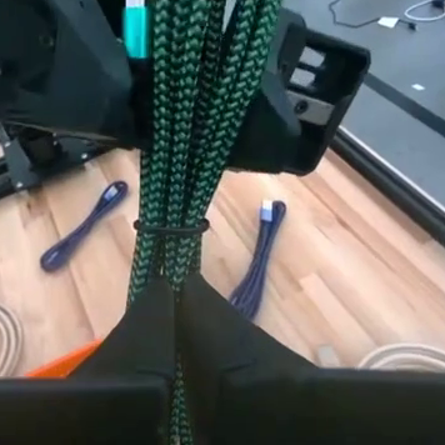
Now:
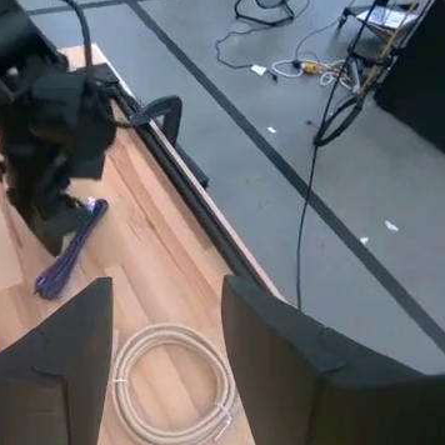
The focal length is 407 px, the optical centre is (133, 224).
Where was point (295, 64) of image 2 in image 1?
[436, 3]
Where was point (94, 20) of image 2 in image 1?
hidden
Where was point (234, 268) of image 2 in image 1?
out of view
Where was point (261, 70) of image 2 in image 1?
[392, 21]
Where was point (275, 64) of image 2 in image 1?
[409, 10]
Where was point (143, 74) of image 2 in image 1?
hidden
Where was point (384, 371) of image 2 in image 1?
on the gripper
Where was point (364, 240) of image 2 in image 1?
out of view
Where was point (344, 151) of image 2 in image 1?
out of view
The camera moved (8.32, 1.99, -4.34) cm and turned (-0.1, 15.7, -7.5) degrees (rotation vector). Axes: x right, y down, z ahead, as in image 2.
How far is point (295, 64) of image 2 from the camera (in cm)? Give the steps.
Match in image 1: (436, 3)
Lens distortion: too large to triangulate
Estimated depth ≈ 245.3 cm
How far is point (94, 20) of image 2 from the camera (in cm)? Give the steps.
Match in image 1: hidden, so can't triangulate
Estimated depth ≈ 259.3 cm
